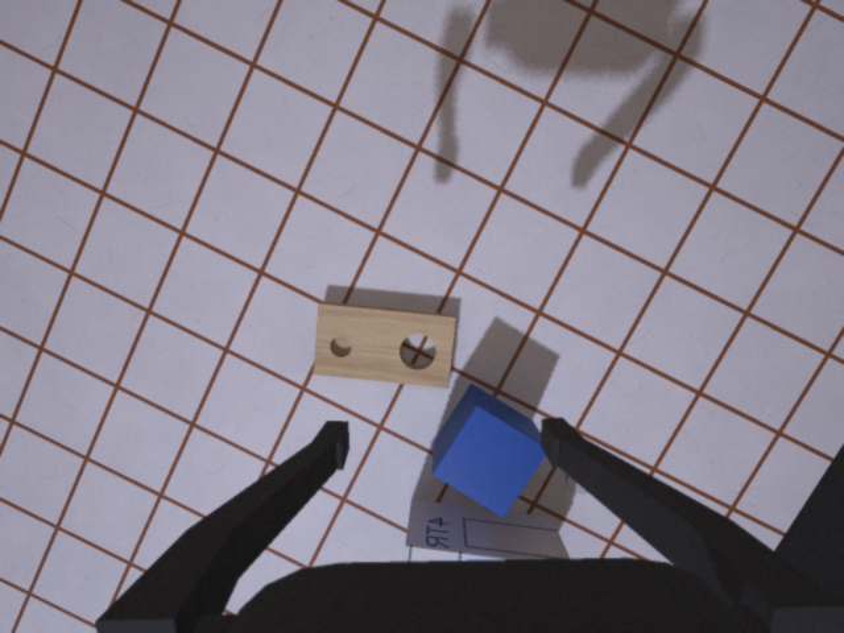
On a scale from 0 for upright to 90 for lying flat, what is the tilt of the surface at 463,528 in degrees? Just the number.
0

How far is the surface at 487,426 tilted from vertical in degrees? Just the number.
90

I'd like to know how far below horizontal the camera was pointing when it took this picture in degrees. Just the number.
84

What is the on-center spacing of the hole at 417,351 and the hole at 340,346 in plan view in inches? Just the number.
2

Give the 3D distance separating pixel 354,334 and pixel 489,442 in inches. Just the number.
4

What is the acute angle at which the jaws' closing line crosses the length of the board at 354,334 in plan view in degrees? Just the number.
6

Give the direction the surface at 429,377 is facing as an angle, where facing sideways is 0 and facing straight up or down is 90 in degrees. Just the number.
90

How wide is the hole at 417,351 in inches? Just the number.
1

